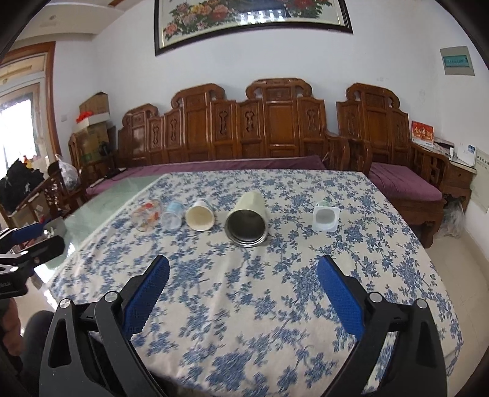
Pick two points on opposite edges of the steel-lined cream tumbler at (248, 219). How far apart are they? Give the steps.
Real span ≈ 8.8 cm
Edges: (224, 222), (267, 217)
Span in the image = sqrt((267 - 224)^2 + (222 - 217)^2) = 43 px
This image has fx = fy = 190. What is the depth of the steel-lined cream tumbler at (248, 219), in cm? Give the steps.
Depth = focal length * real span / span in the image = 190 * 8.8 / 43 = 38.9 cm
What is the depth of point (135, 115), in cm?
159.3
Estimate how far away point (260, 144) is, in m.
1.413
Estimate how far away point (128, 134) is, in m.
1.684
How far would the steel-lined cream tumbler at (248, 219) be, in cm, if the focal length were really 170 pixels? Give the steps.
Depth = focal length * real span / span in the image = 170 * 8.8 / 43 = 34.8 cm
